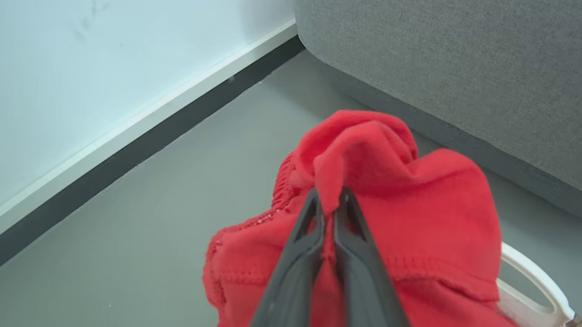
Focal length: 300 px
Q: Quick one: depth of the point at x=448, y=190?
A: About 4.4 inches
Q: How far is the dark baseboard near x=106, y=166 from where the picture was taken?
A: About 17.5 inches
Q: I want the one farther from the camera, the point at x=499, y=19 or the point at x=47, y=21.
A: The point at x=47, y=21
